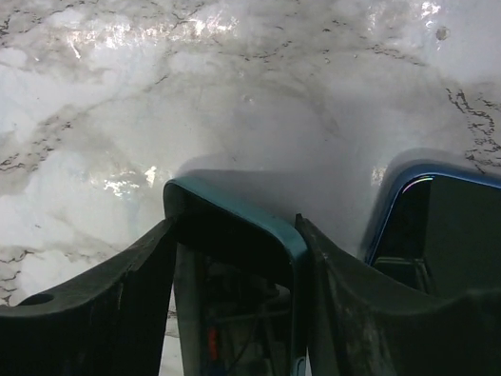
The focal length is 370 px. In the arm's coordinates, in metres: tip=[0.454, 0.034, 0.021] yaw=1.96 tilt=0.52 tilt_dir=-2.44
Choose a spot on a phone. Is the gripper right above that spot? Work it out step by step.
Phone: pixel (240, 301)
Going straight down, the gripper lands at: (236, 227)
Offset right in the picture ≈ 0.002 m
Offset up in the picture ≈ -0.031 m
Picture right, in the arm's axes = (cos(yaw), sin(yaw)) = (cos(1.96), sin(1.96)) = (-0.379, 0.925)
Picture up, in the arm's axes = (-sin(yaw), cos(yaw)) = (-0.925, -0.379)
Move = offset right × picture right + offset up × picture up = 0.002 × (-0.379, 0.925) + (-0.031) × (-0.925, -0.379) = (0.028, 0.014) m
Goal = tip + move = (0.454, 0.034) + (0.028, 0.014) = (0.482, 0.048) m
Distance to move = √(0.028² + 0.014²) = 0.031 m
Lined up (within 0.02 m)? 0.031 ≥ 0.02, so no
